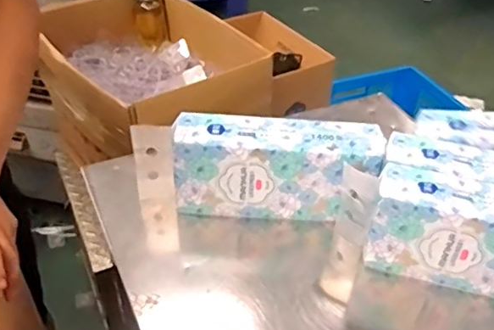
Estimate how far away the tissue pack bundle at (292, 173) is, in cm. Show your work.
Opposite edges: (172, 159), (381, 169)
Real size ≈ 36.3 cm
Size in pixels = √((381 − 172)² + (169 − 159)²) = 209 px
Focal length ≈ 530 px
Distance = focal length × real size ÷ size in pixels = 530 × 36.3 ÷ 209 = 92.1 cm
